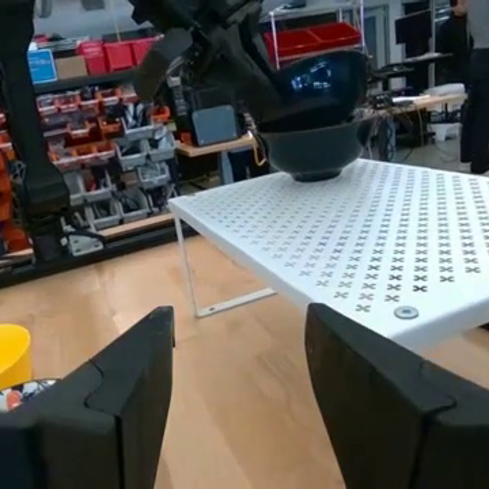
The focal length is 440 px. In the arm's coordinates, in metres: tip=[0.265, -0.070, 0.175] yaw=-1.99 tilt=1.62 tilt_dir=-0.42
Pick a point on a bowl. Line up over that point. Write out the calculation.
Bowl: at (309, 136)
Spot straight below the gripper: (262, 472)
Offset right in the picture ≈ 0.090 m
Offset up in the picture ≈ 0.295 m
Picture right, in the arm's axes = (cos(yaw), sin(yaw)) = (cos(-1.99), sin(-1.99)) = (-0.407, -0.913)
Picture up, in the arm's axes = (-sin(yaw), cos(yaw)) = (0.913, -0.407)
Move = offset right × picture right + offset up × picture up = 0.090 × (-0.407, -0.913) + 0.295 × (0.913, -0.407) = (0.233, -0.202) m
Target = tip + move = (0.265, -0.070) + (0.233, -0.202) = (0.498, -0.272) m
Length of the move = √(0.233² + (-0.202)²) = 0.308 m
Lined up already (within 0.02 m)? 0.308 ≥ 0.02, so no
